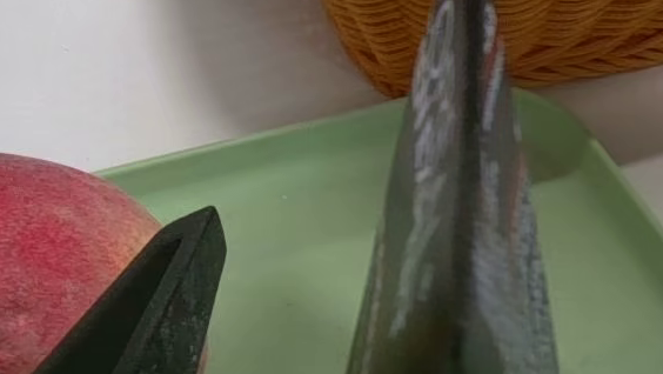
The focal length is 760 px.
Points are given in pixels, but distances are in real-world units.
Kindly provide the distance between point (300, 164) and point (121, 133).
Roughly 7cm

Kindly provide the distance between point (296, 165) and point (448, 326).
Roughly 19cm

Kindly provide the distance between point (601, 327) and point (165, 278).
Roughly 14cm

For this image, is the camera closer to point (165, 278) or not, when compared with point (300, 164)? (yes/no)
Yes

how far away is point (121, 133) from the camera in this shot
Roughly 28cm

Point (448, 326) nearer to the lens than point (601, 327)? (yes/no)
Yes

